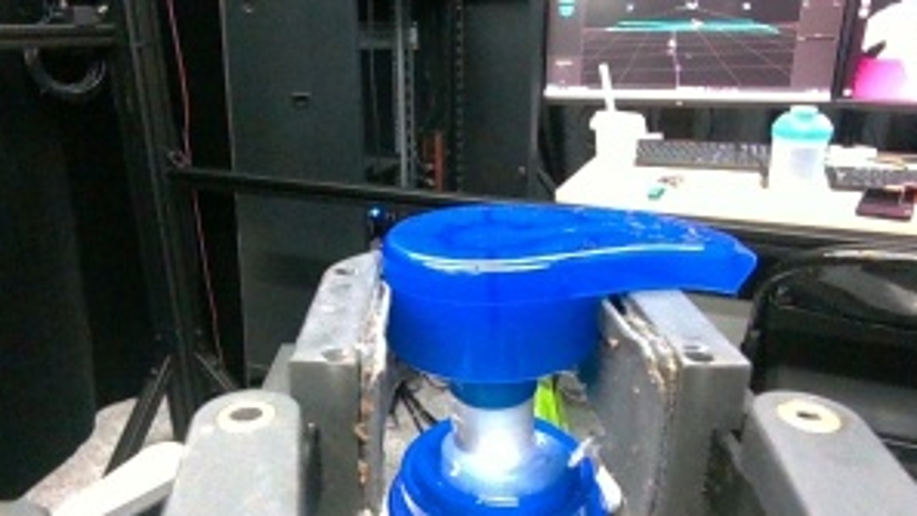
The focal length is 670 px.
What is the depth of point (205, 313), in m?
1.625
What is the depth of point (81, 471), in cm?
151.1
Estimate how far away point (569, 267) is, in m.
0.084
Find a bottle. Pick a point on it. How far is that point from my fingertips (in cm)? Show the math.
Where the fingertips would meet: pixel (484, 304), depth ~ 11.2 cm
Bottle: pixel (801, 128), depth ~ 106.9 cm
Ahead = object depth - fingertip depth = 106.9 - 11.2 = 95.7 cm
Right of the fingertips ~ 58.4 cm
Down from the fingertips ~ -22.5 cm
Straight-line distance = sqrt(ahead**2 + right**2 + down**2) = sqrt(95.7**2 + 58.4**2 + (-22.5)**2) = 114.3 cm
